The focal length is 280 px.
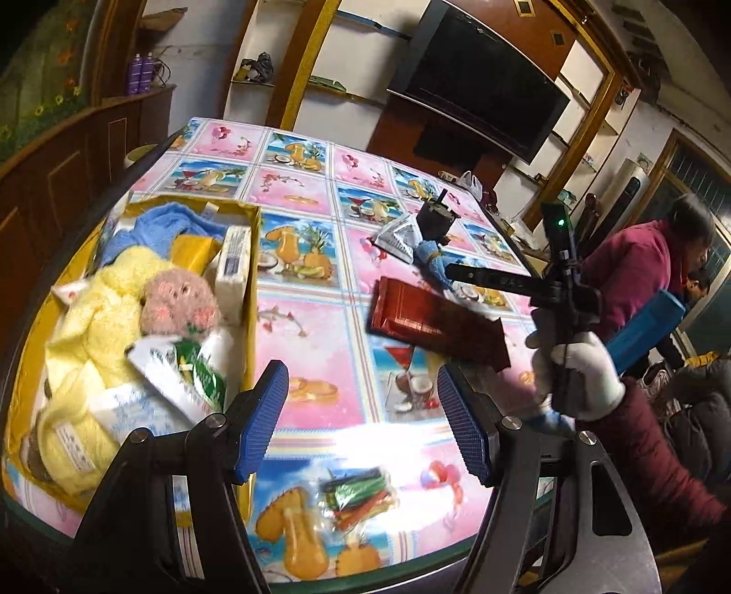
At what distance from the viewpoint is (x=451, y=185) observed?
0.713 metres

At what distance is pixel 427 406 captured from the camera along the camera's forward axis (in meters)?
0.237

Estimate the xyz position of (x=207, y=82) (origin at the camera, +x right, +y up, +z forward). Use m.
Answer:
(-0.850, 1.194, 1.025)

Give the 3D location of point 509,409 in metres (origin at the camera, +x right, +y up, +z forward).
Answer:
(0.163, -0.121, 0.265)

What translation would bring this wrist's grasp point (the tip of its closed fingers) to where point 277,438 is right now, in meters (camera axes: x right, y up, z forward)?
(-0.059, -0.062, 0.043)

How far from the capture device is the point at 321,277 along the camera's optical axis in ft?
0.993

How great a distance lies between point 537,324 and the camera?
0.244 metres

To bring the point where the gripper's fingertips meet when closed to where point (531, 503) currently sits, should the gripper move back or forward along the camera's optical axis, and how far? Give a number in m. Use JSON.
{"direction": "back", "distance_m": 0.089}

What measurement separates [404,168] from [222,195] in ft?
1.506

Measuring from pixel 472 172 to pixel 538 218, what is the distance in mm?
854

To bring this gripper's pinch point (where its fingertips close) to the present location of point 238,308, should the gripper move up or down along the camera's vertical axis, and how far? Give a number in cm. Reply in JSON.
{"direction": "up", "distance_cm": 2.8}

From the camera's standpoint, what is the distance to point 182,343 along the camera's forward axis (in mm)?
148

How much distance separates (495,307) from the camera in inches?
15.54

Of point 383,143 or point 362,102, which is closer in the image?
point 362,102

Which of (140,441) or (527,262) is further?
(527,262)

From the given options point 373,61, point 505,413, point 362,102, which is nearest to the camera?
point 505,413

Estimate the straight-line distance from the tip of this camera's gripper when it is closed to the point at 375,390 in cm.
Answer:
10.9

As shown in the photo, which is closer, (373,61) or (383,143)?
(373,61)

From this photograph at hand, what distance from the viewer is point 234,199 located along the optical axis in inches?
13.39

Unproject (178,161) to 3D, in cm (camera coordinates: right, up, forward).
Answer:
(-31.6, 23.9, 36.6)

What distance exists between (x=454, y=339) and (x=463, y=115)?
1642 mm

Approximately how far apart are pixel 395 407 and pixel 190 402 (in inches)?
6.32

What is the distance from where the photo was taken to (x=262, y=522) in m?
0.126

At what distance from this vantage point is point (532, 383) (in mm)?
309

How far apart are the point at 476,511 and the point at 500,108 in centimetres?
194.4

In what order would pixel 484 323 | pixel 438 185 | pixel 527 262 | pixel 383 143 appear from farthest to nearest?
pixel 383 143 → pixel 438 185 → pixel 527 262 → pixel 484 323

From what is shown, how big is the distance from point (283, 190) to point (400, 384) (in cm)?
33.3
